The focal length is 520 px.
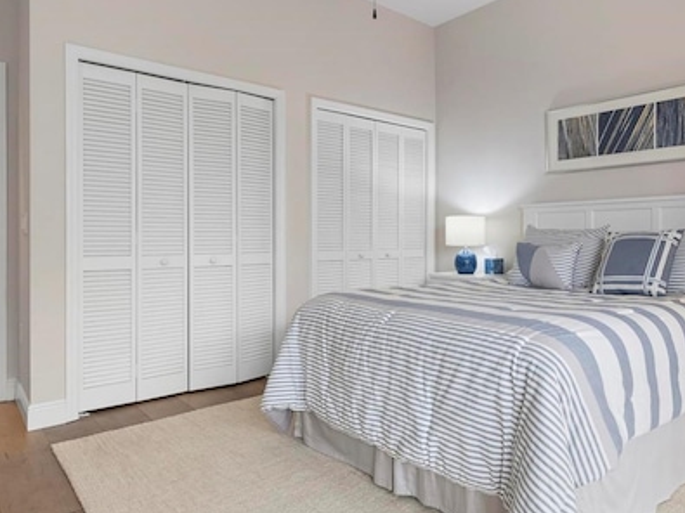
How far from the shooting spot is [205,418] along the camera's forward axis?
305 cm

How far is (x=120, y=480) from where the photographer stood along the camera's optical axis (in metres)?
2.31

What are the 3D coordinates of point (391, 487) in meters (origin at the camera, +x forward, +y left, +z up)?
(2.04, -0.20, -0.90)

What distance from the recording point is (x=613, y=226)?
328 centimetres

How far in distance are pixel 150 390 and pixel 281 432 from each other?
115 centimetres

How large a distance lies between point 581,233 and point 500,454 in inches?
76.7

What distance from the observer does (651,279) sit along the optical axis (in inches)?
96.7

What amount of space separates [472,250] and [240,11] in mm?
2610

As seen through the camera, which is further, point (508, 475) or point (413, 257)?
point (413, 257)

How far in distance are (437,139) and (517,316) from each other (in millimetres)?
3247

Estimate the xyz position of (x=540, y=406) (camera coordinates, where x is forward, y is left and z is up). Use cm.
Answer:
(136, -54, -41)

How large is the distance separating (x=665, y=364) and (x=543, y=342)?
65 cm

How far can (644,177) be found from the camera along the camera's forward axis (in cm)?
316

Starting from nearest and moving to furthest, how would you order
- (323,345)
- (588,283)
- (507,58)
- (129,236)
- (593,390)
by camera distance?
(593,390) → (323,345) → (588,283) → (129,236) → (507,58)

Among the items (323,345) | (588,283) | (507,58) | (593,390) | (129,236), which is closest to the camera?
(593,390)

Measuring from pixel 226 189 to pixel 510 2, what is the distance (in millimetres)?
2723

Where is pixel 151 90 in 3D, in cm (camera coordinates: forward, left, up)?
(338, 116, 104)

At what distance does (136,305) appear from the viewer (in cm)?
337

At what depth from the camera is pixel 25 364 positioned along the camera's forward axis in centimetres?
329

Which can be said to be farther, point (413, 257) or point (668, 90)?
point (413, 257)

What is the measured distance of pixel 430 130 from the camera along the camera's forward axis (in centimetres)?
474

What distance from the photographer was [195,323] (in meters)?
3.60

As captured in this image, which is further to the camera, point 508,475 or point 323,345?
point 323,345
